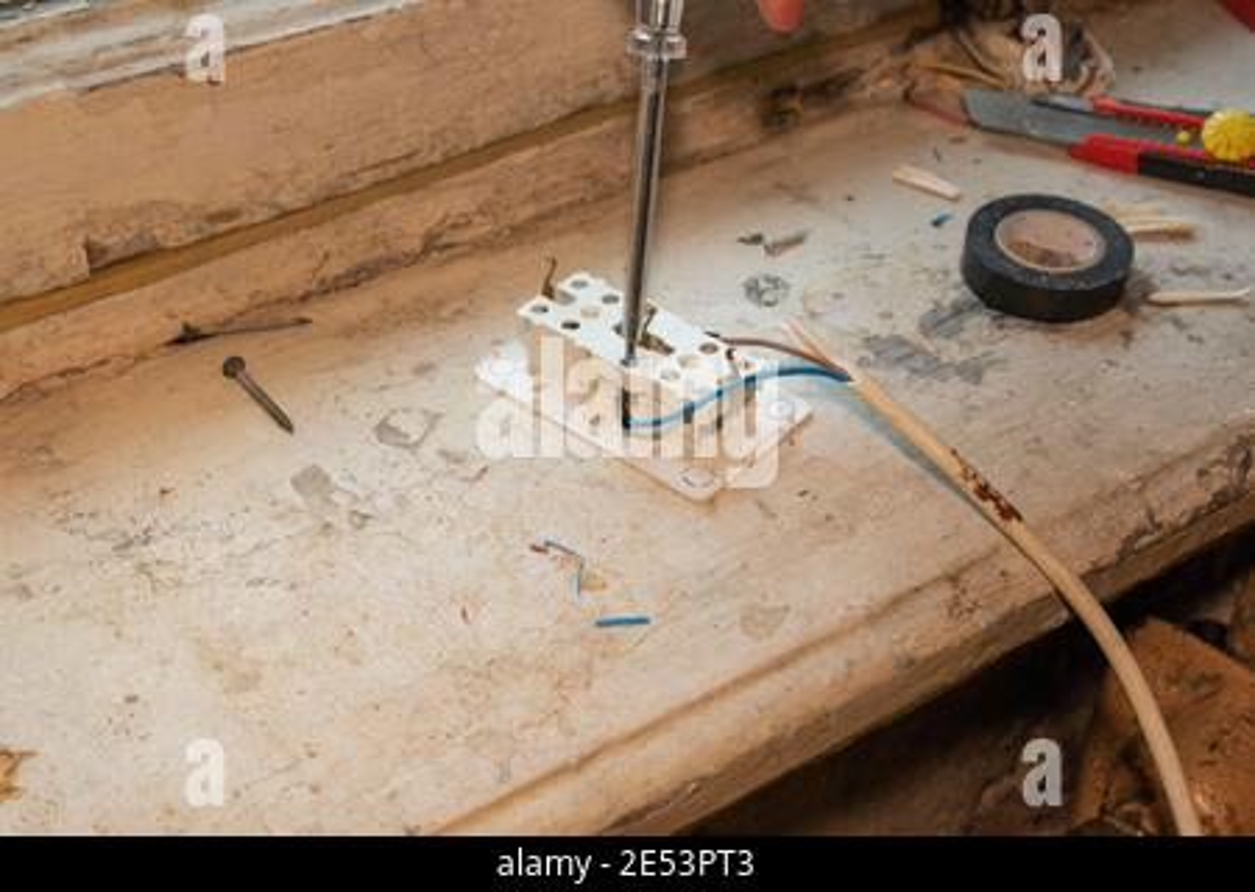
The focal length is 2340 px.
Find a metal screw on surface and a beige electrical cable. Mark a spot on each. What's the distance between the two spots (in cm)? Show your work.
Metal screw on surface: at (257, 391), depth ≈ 83.5 cm
Beige electrical cable: at (1047, 570), depth ≈ 78.5 cm
Gap in the image plane ≈ 27.9 cm
Depth gap = 83.5 - 78.5 = 5.0 cm
Straight-line distance = sqrt(gap in the image plane^2 + depth gap^2) = sqrt(27.9^2 + 5.0^2) = 28.3 cm
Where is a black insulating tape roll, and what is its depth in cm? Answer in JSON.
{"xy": [1047, 257], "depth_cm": 88.3}
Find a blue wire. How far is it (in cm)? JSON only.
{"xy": [737, 386], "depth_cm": 81.9}
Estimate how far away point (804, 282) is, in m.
0.894
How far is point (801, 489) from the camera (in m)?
0.809
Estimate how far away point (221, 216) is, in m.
0.848
